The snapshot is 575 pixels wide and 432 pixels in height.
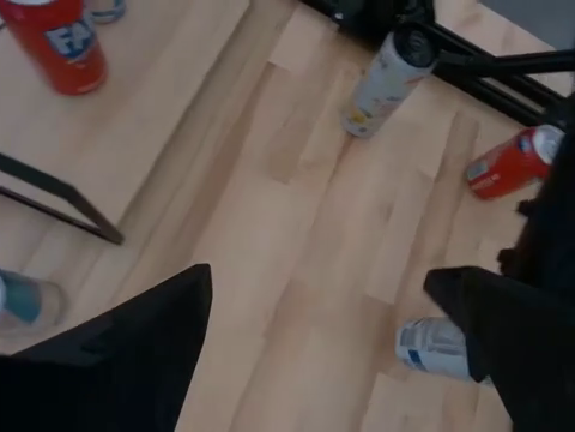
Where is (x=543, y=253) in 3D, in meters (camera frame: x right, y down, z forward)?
(0.167, 0.025, 0.242)

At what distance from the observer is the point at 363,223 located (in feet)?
1.619

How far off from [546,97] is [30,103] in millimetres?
706

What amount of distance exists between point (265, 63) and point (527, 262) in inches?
16.00

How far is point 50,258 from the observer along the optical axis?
1.336 ft

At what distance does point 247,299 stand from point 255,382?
8.8 cm

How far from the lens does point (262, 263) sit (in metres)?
0.452

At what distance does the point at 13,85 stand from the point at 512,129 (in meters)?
0.654

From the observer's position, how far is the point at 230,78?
505mm

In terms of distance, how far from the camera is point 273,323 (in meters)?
0.438

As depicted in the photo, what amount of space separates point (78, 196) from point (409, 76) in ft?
1.046

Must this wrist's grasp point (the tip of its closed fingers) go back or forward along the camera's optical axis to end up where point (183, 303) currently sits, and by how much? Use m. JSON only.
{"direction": "back", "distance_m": 0.022}

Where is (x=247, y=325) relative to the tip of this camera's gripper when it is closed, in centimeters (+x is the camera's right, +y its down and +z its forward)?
(-6.0, 10.1, 32.2)

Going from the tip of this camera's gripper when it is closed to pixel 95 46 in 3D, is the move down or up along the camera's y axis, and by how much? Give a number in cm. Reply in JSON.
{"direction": "up", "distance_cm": 17.8}

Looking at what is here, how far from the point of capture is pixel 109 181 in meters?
0.396

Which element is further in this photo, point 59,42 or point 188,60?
point 188,60

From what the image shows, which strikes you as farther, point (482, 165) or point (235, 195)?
point (482, 165)

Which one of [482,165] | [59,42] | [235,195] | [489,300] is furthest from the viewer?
[482,165]

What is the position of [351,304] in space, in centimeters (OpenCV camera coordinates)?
(7.8, 10.6, 46.3)

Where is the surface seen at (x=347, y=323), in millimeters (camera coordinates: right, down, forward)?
(72, 127, 455)

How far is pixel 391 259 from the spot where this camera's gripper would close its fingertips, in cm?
39.9

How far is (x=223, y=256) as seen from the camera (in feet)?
1.460

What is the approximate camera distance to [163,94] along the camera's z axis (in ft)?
1.420

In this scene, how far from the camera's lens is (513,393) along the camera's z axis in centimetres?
8.3

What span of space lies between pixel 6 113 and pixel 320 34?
0.394 meters

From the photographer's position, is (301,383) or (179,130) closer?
(301,383)

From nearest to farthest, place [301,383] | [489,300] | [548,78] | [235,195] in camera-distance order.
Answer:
1. [489,300]
2. [301,383]
3. [235,195]
4. [548,78]
